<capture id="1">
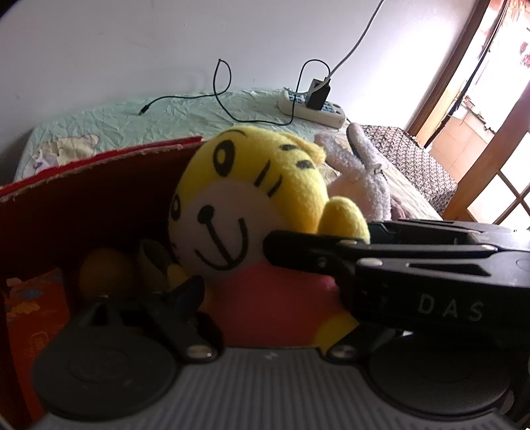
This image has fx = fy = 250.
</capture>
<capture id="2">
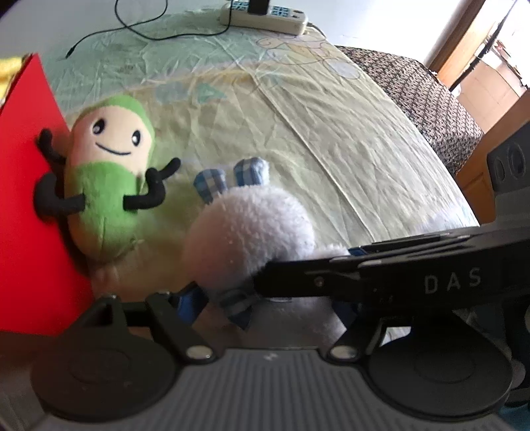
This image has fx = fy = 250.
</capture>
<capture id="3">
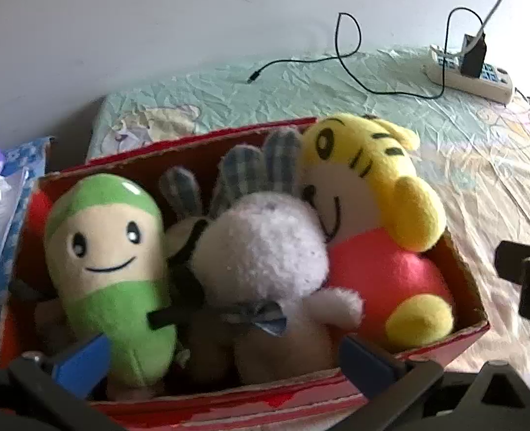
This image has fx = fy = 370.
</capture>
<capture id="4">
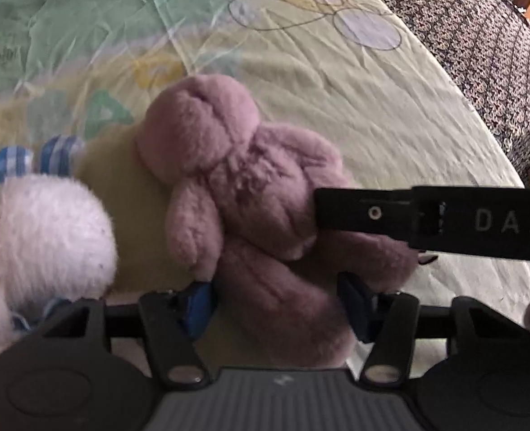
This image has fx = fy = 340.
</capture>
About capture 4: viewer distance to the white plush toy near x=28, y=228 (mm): 94
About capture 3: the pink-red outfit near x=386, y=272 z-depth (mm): 201
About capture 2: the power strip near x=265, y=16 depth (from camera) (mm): 335
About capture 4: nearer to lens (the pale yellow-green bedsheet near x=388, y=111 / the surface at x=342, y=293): surface at x=342, y=293
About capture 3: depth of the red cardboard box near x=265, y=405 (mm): 165
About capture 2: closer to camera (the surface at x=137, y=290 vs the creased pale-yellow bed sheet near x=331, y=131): surface at x=137, y=290
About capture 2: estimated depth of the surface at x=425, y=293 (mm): 68
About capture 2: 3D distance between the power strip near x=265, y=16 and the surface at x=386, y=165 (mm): 347
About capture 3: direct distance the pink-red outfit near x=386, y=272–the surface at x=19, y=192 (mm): 514
